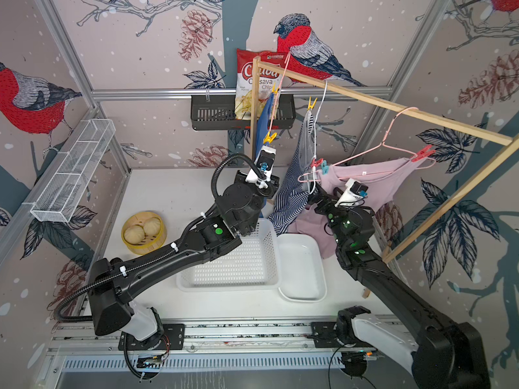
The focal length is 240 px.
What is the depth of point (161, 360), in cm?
71.4
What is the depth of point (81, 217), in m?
0.92
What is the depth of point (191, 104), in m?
0.91
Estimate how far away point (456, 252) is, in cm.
71.5
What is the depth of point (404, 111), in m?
0.52
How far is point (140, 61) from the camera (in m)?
0.88
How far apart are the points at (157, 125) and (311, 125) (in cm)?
67.5
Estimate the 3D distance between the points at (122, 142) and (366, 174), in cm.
104.4
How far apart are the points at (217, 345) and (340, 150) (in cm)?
105.6
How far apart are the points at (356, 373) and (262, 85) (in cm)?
97.2
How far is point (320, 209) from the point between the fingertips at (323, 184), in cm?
11.0
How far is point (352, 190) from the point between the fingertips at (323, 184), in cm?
12.2
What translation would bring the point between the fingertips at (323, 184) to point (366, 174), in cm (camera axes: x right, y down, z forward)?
9.9, -2.9, -6.9
